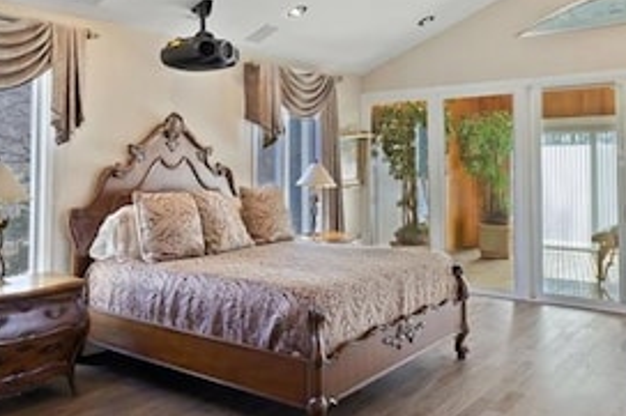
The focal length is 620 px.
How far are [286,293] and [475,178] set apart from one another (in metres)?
4.29

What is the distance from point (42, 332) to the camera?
135 inches

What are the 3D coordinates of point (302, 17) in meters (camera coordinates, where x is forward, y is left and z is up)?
(5.52, 0.12, 1.74)

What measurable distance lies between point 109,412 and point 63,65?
2218 millimetres

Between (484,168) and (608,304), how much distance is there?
1683 mm

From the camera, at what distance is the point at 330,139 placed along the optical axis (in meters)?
6.93

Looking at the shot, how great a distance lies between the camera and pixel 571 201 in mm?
6622

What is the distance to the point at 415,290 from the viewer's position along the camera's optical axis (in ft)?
13.7

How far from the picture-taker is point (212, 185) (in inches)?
214

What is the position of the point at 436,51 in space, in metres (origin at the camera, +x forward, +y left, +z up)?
(7.14, -1.32, 1.78)

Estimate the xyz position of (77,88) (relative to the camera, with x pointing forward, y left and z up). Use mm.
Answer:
(4015, 1638, 828)

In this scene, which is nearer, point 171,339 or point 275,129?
point 171,339

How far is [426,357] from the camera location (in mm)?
4823

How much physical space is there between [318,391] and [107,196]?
7.03ft

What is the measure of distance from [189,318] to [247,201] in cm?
190

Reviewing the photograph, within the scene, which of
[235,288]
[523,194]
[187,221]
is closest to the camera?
[235,288]

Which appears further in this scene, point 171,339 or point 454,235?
point 454,235

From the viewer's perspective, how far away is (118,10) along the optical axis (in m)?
4.30

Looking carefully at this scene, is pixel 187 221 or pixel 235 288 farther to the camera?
pixel 187 221

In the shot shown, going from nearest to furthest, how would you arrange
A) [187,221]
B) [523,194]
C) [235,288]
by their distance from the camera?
[235,288], [187,221], [523,194]

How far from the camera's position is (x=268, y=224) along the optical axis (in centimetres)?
528

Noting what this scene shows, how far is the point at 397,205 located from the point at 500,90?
68.8 inches

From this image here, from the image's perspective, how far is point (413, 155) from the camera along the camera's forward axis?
7476mm
